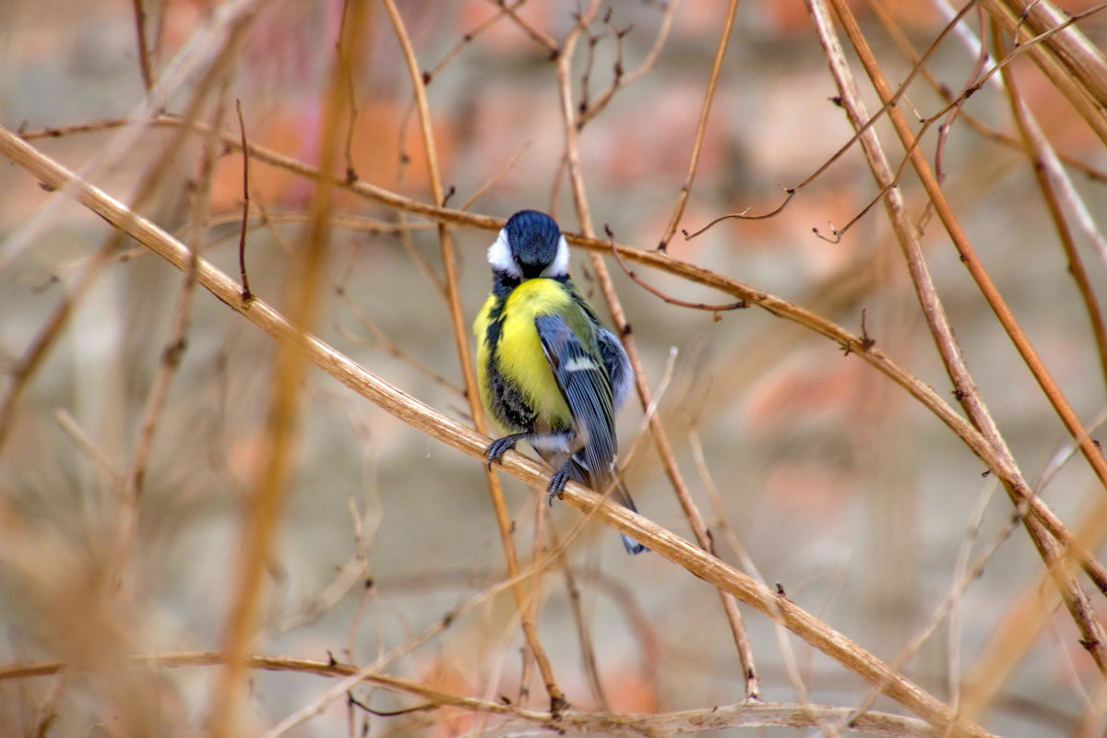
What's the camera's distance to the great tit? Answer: Roughly 0.492 m.
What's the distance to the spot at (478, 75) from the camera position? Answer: Close to 0.493 m.
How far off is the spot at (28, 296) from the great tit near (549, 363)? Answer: They're about 0.181 m apart.
